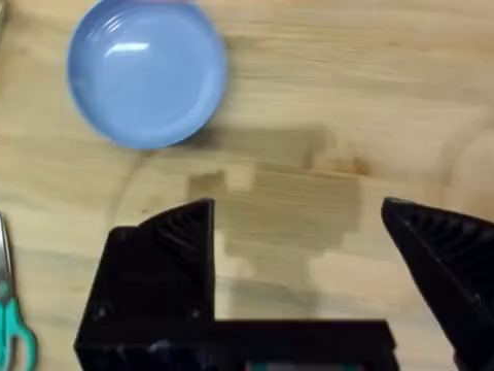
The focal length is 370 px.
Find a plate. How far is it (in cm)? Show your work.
Position in the image: (146, 70)
Endpoints: (67, 74), (227, 74)
Size in pixels = 227 − 67 = 160 px
Physical size ≈ 17.8 cm
Distance from the camera = focal length × physical size / size in pixels = 370 × 17.8 / 160 = 41.2 cm
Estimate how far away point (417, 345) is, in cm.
42.9
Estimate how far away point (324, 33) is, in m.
0.423
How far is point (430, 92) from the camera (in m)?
0.417
